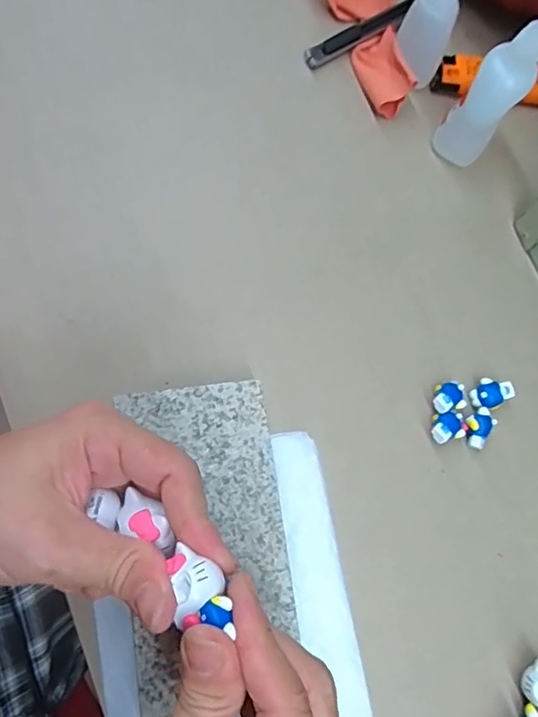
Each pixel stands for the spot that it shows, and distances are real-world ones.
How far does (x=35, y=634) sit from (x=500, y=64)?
48.2 cm

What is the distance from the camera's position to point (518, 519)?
0.300 meters

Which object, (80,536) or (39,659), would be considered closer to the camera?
(80,536)

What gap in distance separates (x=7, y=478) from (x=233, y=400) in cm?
11.9

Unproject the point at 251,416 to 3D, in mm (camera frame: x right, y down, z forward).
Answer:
(-9, 29, 281)

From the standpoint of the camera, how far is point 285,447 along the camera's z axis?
0.956 ft

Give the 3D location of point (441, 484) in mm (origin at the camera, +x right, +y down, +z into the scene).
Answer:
(93, 68, 301)

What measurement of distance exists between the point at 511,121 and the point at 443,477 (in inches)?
9.13

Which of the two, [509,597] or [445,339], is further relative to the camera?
[445,339]

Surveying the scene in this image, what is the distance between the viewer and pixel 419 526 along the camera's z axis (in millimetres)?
293

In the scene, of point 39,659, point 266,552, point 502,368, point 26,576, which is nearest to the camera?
point 26,576

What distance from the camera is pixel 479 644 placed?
0.916 feet

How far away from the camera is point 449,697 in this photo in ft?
0.874

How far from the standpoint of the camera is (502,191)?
0.355m

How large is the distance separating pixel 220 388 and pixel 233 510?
0.061 metres

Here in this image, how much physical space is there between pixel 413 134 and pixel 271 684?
1.041 ft

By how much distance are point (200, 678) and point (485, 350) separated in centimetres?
23.5

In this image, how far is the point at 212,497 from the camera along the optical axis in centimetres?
26.7

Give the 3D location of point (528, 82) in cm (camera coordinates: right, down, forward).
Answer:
(13.6, -14.4, 30.3)

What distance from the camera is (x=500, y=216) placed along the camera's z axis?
35.2 cm

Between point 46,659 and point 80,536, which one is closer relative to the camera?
point 80,536

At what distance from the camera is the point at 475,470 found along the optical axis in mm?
304

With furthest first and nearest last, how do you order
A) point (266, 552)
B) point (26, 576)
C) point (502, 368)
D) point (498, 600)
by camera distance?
point (502, 368)
point (498, 600)
point (266, 552)
point (26, 576)
